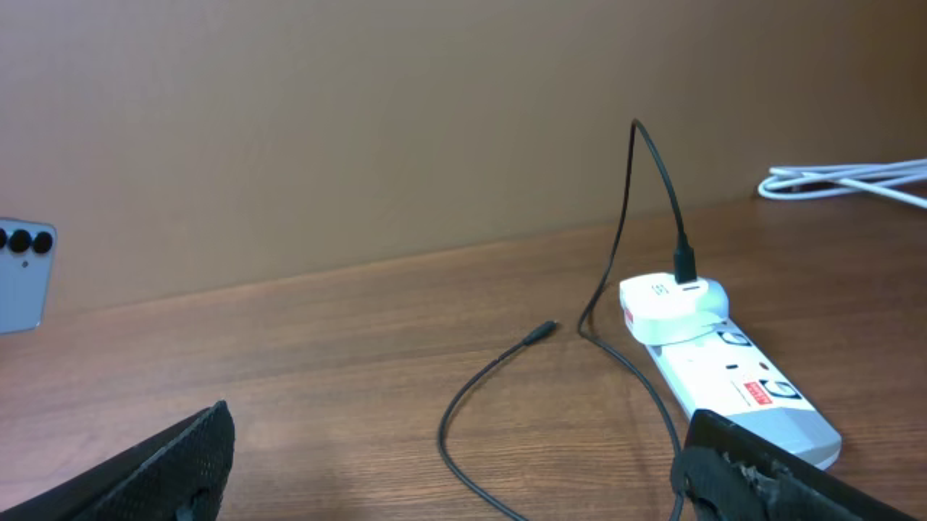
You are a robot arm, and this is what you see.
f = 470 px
**Question:** In a horizontally mirrored copy of this shot, the phone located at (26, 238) sits on which side of the white plug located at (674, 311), right or left?
(A) right
(B) left
**Answer:** A

**Question:** After a horizontal flip of the image, would the phone sit on the right side of the white plug?
(A) no
(B) yes
**Answer:** B

